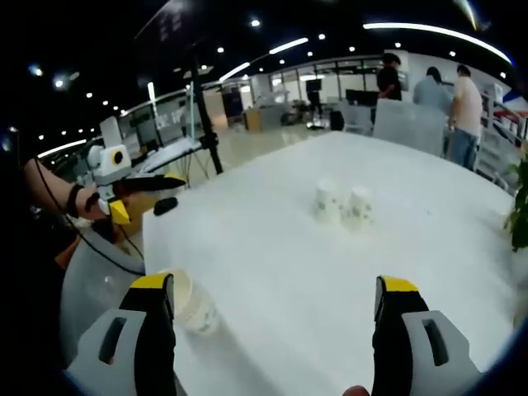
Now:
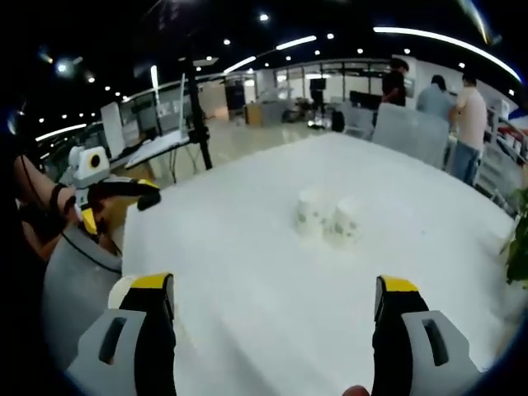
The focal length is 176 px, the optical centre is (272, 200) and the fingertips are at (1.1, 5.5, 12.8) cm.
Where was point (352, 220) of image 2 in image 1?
[368, 203]
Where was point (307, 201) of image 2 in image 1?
[325, 190]
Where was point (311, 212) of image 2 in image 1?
[330, 199]
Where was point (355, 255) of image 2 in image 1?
[370, 237]
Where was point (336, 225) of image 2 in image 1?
[353, 209]
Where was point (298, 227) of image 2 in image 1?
[318, 214]
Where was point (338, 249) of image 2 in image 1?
[355, 233]
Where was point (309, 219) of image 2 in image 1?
[328, 206]
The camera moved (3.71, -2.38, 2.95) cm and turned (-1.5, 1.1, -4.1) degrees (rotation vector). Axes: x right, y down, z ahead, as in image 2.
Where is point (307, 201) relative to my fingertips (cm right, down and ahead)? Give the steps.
Match in image 1: (325, 190)
Lens distortion: too large to triangulate
Depth by eye ≈ 30.2 cm
Right of the camera = (x - centre x) × depth / focal length = (307 - 272) × 30.2 / 176 = 6.0 cm
Down from the camera = (y - centre y) × depth / focal length = (201 - 200) × 30.2 / 176 = 0.2 cm
Offset = (right, down, depth) - fingertips = (6.0, 0.2, 30.2) - (1.1, 5.5, 12.8) = (4.9, -5.3, 17.4) cm
Between the fingers? no
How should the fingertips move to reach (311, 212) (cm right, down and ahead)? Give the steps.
Match in image 1: (330, 199)
Lens distortion: too large to triangulate
Depth by eye ≈ 30.1 cm
Right of the camera = (x - centre x) × depth / focal length = (311 - 272) × 30.1 / 176 = 6.7 cm
Down from the camera = (y - centre y) × depth / focal length = (212 - 200) × 30.1 / 176 = 2.1 cm
Offset = (right, down, depth) - fingertips = (6.7, 2.1, 30.1) - (1.1, 5.5, 12.8) = (5.6, -3.4, 17.3) cm
Between the fingers? no
